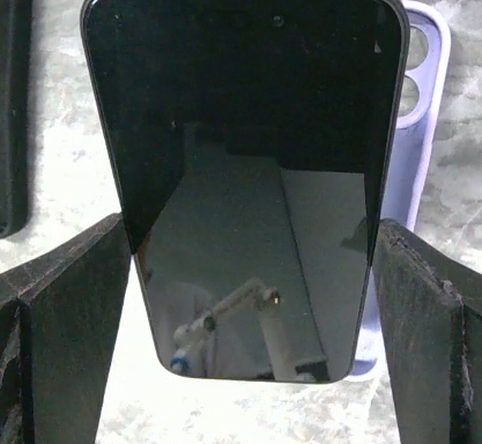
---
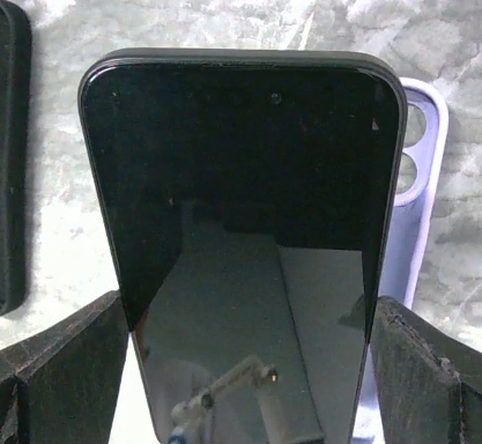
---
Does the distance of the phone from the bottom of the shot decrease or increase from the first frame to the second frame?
decrease

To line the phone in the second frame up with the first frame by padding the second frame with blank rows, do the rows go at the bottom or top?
bottom

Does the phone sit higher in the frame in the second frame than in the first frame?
no

